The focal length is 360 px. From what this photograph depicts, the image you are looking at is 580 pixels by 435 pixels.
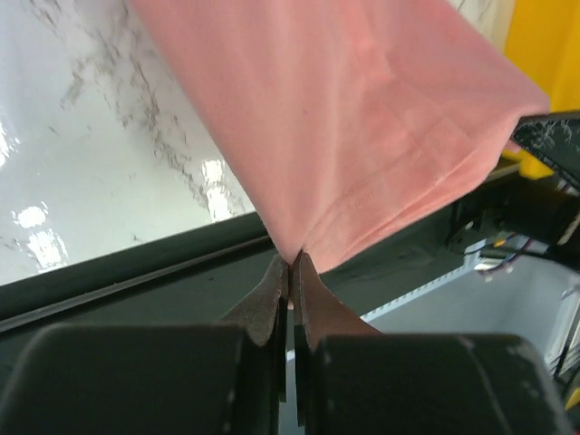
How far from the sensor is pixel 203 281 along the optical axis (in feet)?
0.863

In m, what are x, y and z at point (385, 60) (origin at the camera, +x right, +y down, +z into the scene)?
(0.057, -0.099, 0.221)

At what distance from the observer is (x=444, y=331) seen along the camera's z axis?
489 millimetres

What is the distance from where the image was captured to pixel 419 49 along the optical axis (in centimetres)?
21.8

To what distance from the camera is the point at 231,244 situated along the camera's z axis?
26.7 cm

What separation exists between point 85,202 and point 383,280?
0.908 feet

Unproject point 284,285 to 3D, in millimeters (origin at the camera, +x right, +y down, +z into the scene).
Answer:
(-3, 20, 106)

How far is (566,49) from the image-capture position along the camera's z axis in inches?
11.05

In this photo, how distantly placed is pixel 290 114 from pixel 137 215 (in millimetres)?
115

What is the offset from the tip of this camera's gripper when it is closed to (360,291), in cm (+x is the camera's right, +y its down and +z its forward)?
(6.7, 5.4, 20.5)

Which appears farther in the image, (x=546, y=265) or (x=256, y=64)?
(x=546, y=265)

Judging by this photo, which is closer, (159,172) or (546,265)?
(159,172)

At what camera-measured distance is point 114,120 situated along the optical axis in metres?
0.199

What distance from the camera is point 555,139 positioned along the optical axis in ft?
0.622

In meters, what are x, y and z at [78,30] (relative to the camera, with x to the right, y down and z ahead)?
(-0.109, -0.095, 0.176)

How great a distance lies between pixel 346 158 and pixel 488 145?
7.5 cm

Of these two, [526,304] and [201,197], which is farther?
[526,304]

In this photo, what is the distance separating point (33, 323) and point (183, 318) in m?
0.092

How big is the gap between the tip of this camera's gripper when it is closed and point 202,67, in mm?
114

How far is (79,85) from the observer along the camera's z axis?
0.606 feet

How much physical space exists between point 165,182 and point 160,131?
3.2 centimetres

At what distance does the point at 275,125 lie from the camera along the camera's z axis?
199 millimetres

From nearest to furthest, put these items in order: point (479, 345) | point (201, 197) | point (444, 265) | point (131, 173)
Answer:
point (479, 345) < point (131, 173) < point (201, 197) < point (444, 265)

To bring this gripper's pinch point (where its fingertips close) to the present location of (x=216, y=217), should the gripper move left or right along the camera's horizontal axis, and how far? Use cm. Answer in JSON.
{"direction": "left", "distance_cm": 5.4}

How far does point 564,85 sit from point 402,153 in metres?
0.198

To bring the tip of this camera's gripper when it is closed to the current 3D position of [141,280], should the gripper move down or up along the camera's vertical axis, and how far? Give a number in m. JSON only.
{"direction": "down", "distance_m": 0.024}

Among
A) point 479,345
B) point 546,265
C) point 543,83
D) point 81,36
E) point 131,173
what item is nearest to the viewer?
point 479,345
